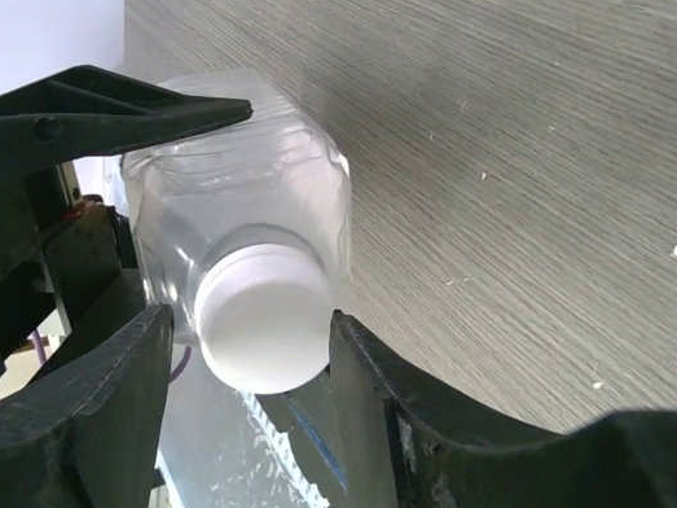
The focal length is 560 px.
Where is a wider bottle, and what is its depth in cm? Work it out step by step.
Location: (238, 195)
Edge pixels: (136, 245), (349, 221)
Span in pixels = √((349 − 136)² + (245 − 221)²) = 214 px
True span ≈ 7.2 cm
Distance = focal length × true span ÷ span in pixels = 560 × 7.2 ÷ 214 = 18.8 cm
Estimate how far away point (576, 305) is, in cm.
21.6
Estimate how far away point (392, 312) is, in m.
0.31
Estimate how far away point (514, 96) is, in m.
0.22
